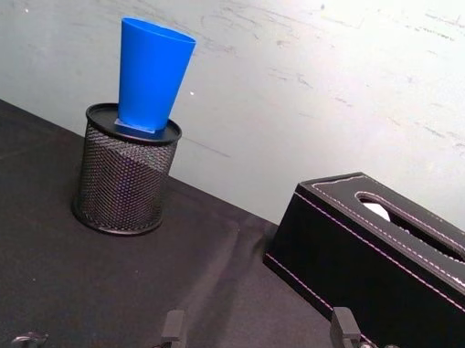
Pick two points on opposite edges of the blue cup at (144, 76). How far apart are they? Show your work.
Real size ~ 4.9 cm
Edge pixels: (120, 68), (178, 87)
Size in the image = sqrt((178 - 120)**2 + (87 - 68)**2) = 61 px
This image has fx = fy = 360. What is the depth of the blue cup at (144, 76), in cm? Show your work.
Depth = focal length * real size / size in the image = 360 * 4.9 / 61 = 28.9 cm
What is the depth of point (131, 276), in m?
0.292
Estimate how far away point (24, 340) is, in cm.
21.9
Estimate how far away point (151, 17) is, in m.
0.656
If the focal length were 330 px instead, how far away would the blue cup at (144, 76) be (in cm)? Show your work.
Depth = focal length * real size / size in the image = 330 * 4.9 / 61 = 26.5 cm
